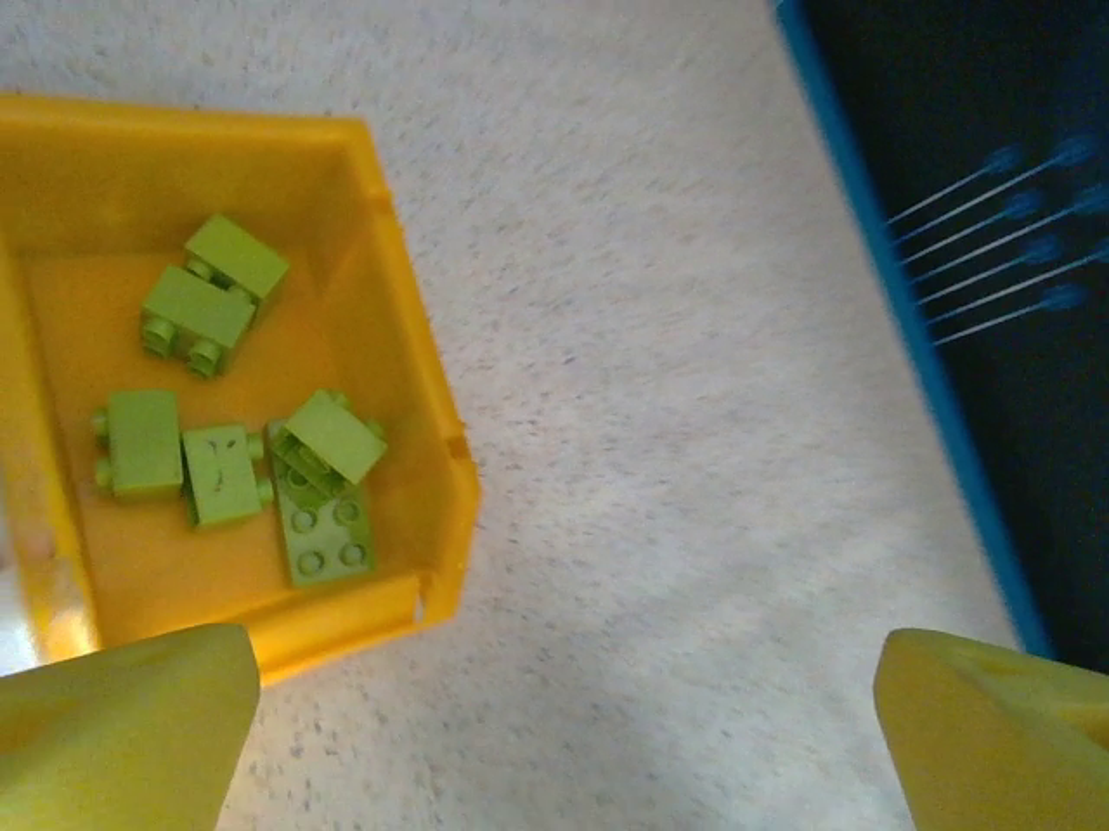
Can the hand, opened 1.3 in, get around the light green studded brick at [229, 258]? Yep.
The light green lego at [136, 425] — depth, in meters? Seen from the camera, the light green lego at [136, 425] lies at a depth of 0.212 m.
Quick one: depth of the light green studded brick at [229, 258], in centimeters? The depth of the light green studded brick at [229, 258] is 24.4 cm.
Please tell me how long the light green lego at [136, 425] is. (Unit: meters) The span of the light green lego at [136, 425] along its longest direction is 0.035 m.
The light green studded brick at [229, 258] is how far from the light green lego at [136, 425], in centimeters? The straight-line distance between the light green lego at [136, 425] and the light green studded brick at [229, 258] is 7.0 cm.
